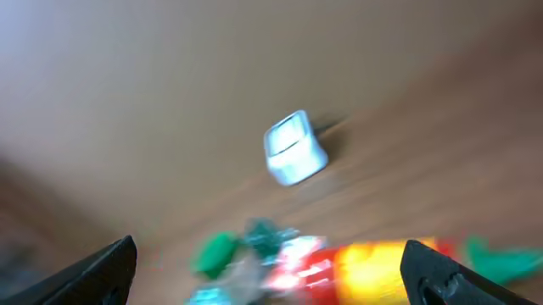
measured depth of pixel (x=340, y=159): 19.6 in
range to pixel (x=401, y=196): 13.2 in
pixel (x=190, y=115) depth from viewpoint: 26.8 in
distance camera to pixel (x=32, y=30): 24.4 in
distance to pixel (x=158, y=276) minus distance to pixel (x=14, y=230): -7.5 in
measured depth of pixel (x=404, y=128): 17.3 in
